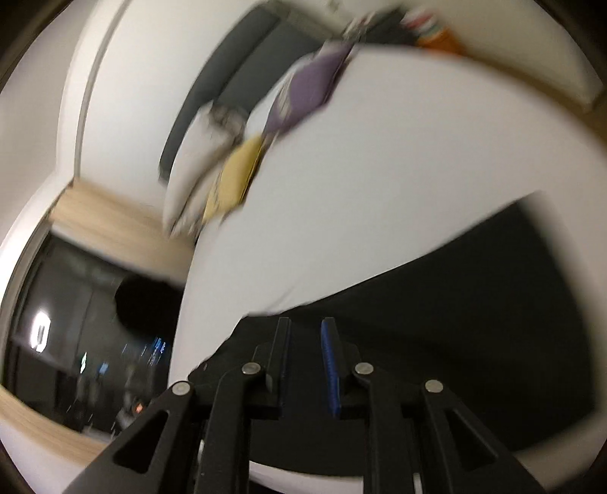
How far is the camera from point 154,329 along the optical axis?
5.716ft

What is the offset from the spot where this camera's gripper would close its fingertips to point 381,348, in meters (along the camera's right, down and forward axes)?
(0.076, 0.044, 0.081)

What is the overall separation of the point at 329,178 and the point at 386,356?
358 mm

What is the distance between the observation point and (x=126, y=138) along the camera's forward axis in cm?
161.6

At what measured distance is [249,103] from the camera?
1.499m

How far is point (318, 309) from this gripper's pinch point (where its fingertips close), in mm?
194

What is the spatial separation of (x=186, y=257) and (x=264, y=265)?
220.1 cm

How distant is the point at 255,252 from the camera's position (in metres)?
0.607

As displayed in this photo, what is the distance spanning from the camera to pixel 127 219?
2066mm

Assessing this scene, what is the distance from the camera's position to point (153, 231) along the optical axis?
7.368ft

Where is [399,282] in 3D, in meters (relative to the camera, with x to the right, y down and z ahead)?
(0.100, 0.018, 0.229)

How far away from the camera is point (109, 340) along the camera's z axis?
1.774 metres

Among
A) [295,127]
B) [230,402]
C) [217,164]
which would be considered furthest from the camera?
[217,164]

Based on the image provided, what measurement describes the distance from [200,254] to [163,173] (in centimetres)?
127.3

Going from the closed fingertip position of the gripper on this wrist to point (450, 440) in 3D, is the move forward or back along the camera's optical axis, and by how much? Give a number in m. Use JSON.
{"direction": "back", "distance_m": 0.087}

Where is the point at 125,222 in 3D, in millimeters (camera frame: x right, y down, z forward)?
(-1993, -477, 2032)

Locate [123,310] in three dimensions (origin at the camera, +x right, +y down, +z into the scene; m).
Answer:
(-1.614, 0.407, 1.620)

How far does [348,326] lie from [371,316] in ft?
0.108

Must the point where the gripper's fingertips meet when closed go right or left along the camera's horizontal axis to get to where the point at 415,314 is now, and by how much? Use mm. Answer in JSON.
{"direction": "right", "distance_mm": 104}

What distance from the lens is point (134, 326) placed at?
166.5 centimetres

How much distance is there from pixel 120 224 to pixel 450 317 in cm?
286.0

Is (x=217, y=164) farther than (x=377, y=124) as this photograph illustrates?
Yes

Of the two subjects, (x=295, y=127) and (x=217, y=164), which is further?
(x=217, y=164)

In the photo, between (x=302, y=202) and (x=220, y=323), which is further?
(x=220, y=323)

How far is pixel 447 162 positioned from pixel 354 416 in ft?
0.950

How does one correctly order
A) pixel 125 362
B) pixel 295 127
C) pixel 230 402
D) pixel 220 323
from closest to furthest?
pixel 230 402, pixel 220 323, pixel 295 127, pixel 125 362

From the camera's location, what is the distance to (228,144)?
1.284 meters
